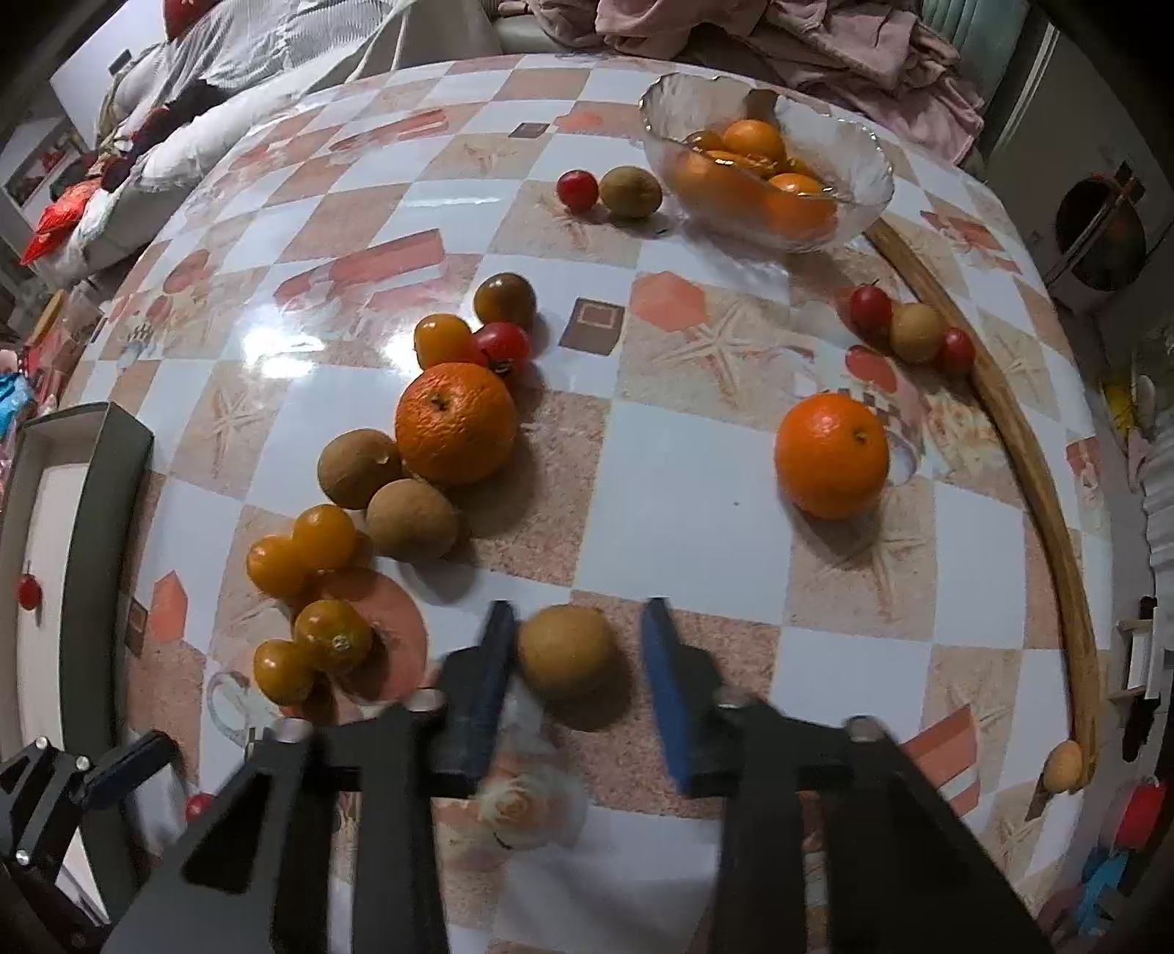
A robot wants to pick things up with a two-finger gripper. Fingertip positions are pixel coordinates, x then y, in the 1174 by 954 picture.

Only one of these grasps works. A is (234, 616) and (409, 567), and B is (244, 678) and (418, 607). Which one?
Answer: B

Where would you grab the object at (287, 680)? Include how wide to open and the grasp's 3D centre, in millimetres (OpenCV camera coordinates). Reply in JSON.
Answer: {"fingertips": [[246, 608], [419, 710]], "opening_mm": 76, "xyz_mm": [-81, 50, 121]}

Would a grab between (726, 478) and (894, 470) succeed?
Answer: Yes

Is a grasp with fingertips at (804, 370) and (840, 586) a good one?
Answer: Yes

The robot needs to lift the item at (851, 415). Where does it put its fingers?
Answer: [[762, 396], [870, 545]]

